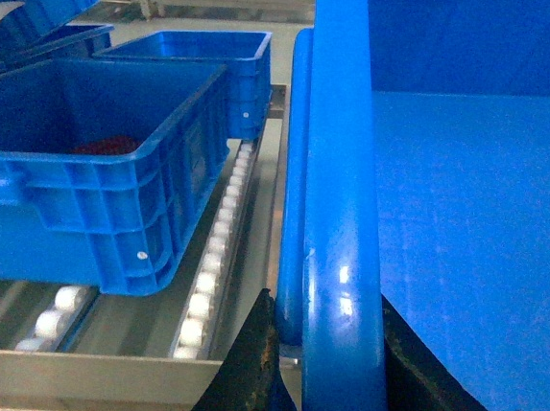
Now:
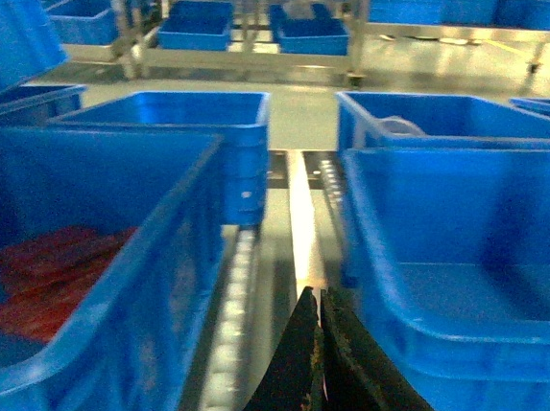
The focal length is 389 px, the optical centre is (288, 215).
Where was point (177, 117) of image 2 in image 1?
[192, 54]
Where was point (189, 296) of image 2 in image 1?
[201, 174]
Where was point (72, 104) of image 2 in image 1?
[104, 42]
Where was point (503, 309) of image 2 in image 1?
hidden
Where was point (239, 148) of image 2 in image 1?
[240, 77]
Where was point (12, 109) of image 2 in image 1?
[61, 45]
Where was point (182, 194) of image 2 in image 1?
[196, 100]
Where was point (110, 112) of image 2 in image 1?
[137, 48]
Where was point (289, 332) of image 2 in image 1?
on the gripper
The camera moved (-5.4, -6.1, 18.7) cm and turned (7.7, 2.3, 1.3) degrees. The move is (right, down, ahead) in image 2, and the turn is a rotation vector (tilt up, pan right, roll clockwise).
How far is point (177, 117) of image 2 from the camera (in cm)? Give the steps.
Match in image 1: (192, 54)
Lens distortion: small
Corrected for the turn = (192, 54) rotated by (-7.7, -2.3, -1.3) degrees = (177, 113)
Parallax in y = 113 - 117 = -4 px, too small to triangulate
Depth by eye ≈ 94.7 cm
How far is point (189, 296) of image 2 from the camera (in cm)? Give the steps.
Match in image 1: (201, 174)
Lens distortion: small
Corrected for the turn = (201, 174) rotated by (-7.7, -2.3, -1.3) degrees = (185, 228)
Parallax in y = 228 - 296 = -68 px
Pixels from centre = 228 - 215 = 13 px
Depth = (focal length * move down - pixels from centre * move ahead) / parallax = (389 * (-6.1) - 13 * 18.7) / (-68) = (-2372.9 - 243.1) / (-68) = -2616 / (-68) = 38.5 cm
